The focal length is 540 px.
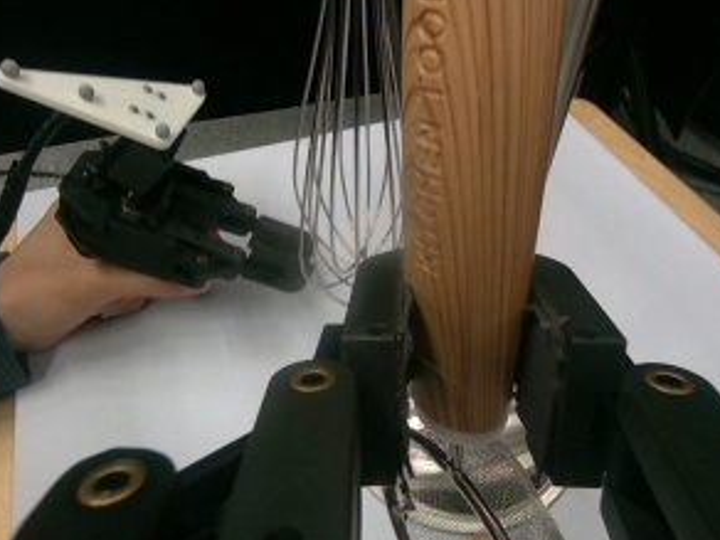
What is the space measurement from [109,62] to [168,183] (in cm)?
102.0

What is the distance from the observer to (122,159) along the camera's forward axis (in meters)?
0.28

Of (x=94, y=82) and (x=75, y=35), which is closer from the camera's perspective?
(x=94, y=82)

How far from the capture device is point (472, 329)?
8.7cm

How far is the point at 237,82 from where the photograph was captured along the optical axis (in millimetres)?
1290

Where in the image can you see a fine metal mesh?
(494, 501)

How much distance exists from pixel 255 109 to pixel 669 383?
1.38 metres

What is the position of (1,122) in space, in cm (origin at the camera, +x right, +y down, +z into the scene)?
(-75.2, -31.2, 119.4)

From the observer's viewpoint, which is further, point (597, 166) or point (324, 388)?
point (597, 166)

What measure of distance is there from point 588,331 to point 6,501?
0.34 meters

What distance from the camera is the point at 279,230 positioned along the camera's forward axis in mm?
342

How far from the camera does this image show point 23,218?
1.436 ft

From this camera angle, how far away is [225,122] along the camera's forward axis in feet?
4.50

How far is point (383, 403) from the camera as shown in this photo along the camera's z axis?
2.98 inches

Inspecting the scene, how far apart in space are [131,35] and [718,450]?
4.246ft

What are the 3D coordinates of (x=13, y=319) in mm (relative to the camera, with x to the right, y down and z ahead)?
(-195, 28, 319)

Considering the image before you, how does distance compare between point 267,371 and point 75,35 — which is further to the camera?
point 75,35

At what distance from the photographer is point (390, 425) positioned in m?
0.08
